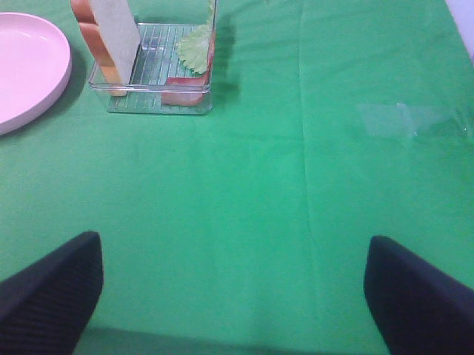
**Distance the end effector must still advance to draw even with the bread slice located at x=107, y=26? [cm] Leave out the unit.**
32.6

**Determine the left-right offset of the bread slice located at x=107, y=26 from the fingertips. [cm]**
13.1 to the left

